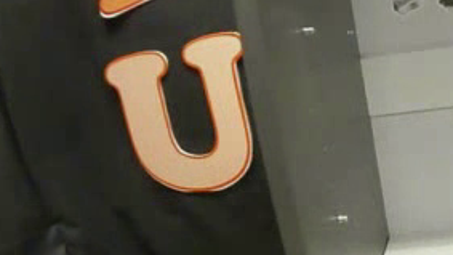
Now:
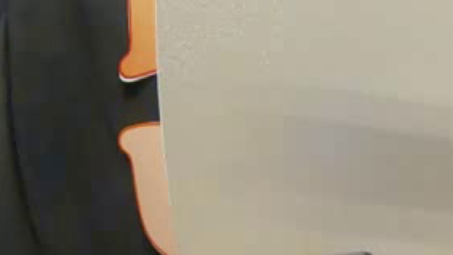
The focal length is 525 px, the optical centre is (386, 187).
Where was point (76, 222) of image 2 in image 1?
[71, 164]
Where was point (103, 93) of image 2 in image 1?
[85, 32]
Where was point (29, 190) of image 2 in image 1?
[21, 139]
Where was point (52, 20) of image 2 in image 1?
out of view
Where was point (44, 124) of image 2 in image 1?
[29, 72]
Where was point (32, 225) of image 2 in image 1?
[28, 173]
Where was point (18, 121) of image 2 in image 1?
[3, 73]
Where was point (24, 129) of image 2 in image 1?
[10, 79]
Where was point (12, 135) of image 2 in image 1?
out of view
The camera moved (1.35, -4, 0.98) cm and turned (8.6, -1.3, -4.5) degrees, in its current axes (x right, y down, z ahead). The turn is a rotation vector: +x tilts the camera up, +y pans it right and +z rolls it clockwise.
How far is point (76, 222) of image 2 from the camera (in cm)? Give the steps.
Match in image 1: (71, 164)
Lens distortion: too large to triangulate
Estimated depth ≈ 84.3 cm
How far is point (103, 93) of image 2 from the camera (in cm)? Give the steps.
Match in image 1: (85, 32)
Lens distortion: too large to triangulate
Estimated depth ≈ 81.7 cm
